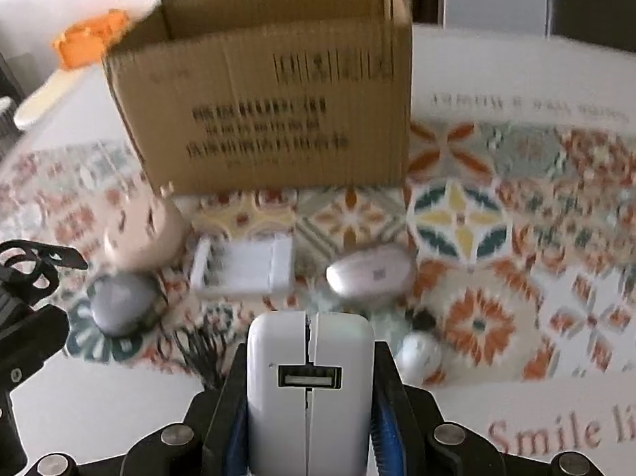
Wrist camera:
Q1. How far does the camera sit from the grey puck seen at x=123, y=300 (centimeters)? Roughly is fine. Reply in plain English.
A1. From where the picture was taken, the grey puck seen at x=123, y=300 is about 28 cm away.

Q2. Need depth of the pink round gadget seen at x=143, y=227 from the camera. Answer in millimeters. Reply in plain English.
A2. From where the picture was taken, the pink round gadget seen at x=143, y=227 is about 316 mm away.

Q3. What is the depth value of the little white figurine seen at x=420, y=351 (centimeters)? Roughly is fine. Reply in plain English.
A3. The distance between the lens and the little white figurine seen at x=420, y=351 is 23 cm.

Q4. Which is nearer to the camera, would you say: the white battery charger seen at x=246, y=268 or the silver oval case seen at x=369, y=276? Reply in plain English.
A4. Of the white battery charger seen at x=246, y=268 and the silver oval case seen at x=369, y=276, the lower depth value goes to the silver oval case.

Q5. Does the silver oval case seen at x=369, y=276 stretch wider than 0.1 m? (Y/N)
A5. N

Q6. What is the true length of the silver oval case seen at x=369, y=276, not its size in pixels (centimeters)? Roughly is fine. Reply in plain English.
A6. The length of the silver oval case seen at x=369, y=276 is about 6 cm.

